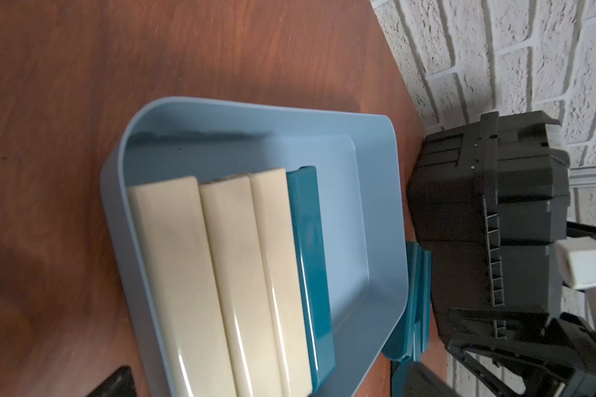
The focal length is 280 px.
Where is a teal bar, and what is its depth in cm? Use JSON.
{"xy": [310, 261], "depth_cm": 17.0}
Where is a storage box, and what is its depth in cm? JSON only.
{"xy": [362, 226], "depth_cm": 30.9}
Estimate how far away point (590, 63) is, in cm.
42.2
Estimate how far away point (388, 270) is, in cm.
30.3
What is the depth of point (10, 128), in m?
0.096
